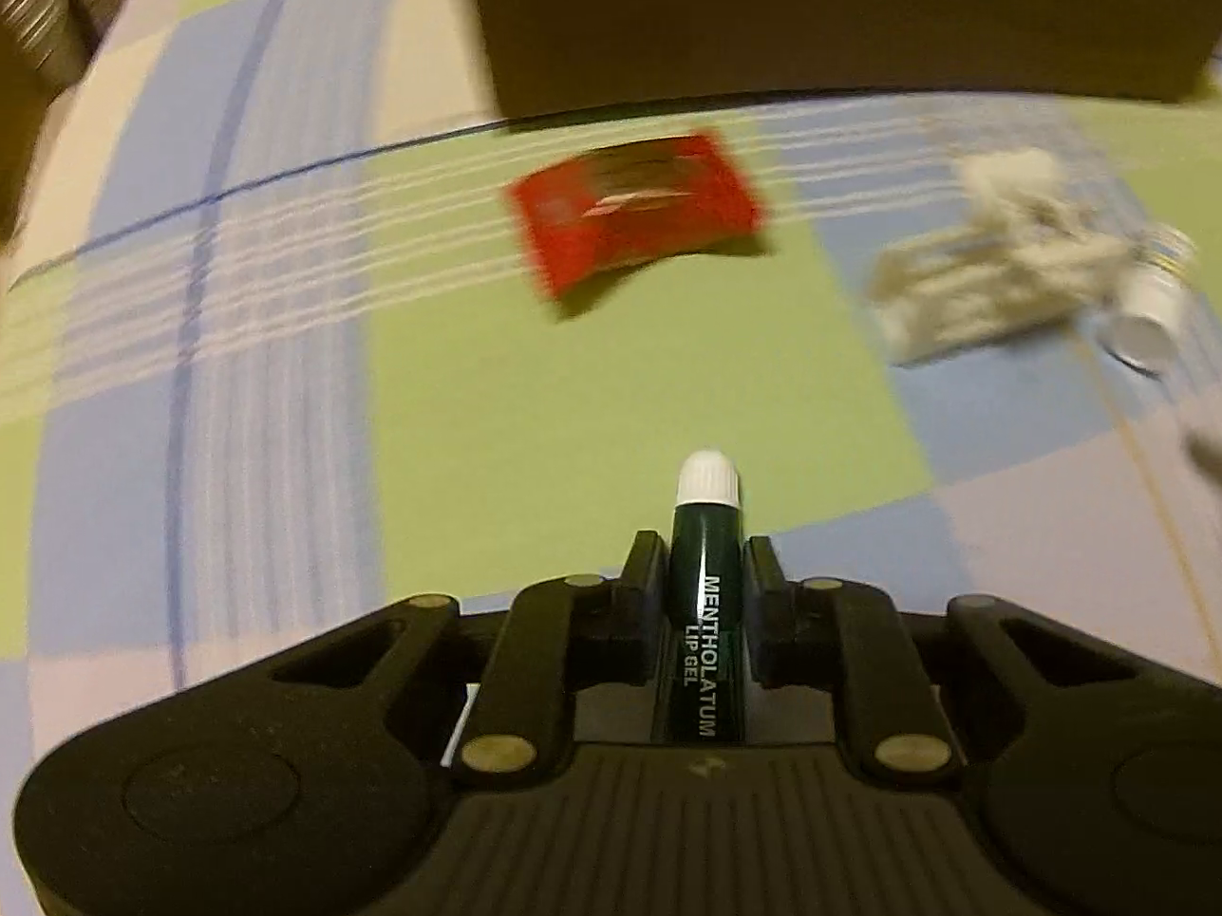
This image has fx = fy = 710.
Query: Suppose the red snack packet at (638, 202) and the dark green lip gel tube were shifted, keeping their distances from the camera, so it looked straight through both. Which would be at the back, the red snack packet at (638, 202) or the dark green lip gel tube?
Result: the red snack packet
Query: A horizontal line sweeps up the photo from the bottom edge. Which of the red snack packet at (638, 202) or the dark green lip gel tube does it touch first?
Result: the dark green lip gel tube
